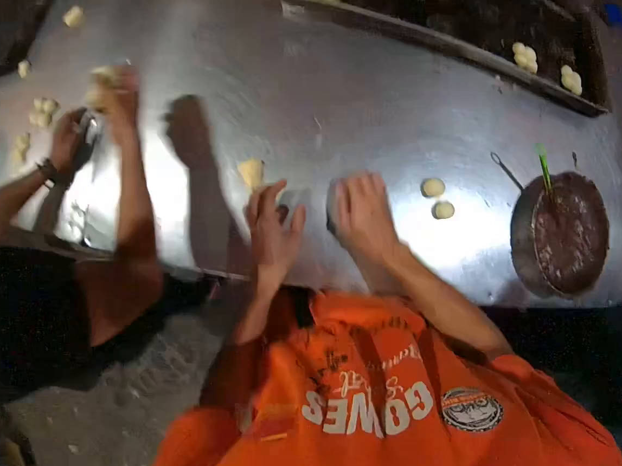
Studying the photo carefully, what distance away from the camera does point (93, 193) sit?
577 millimetres

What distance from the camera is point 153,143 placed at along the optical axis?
577mm

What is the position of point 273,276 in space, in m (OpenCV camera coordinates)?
(-0.051, 0.059, 0.450)

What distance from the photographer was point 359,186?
0.508 metres

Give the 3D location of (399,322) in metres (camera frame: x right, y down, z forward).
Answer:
(0.110, 0.113, 0.397)

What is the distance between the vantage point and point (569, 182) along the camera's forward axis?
52.8cm

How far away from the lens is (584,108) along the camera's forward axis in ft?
1.826

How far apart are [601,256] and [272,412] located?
2.506 ft

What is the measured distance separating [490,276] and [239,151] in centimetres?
51.9

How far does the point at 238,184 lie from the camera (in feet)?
1.836

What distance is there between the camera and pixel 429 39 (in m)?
0.560

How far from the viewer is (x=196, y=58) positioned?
0.578 meters

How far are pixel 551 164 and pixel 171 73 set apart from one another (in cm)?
84.4

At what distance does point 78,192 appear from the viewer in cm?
57.2

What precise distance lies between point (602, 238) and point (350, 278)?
60.5 centimetres

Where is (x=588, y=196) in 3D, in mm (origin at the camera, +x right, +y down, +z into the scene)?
(607, -69, 536)

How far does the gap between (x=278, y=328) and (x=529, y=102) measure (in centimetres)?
68.0
